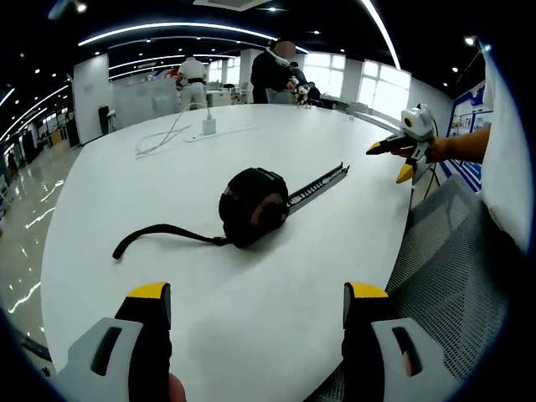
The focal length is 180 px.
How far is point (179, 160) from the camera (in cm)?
39.0
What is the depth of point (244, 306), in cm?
15.6
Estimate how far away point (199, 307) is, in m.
0.15
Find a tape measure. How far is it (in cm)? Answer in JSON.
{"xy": [257, 204], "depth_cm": 17.8}
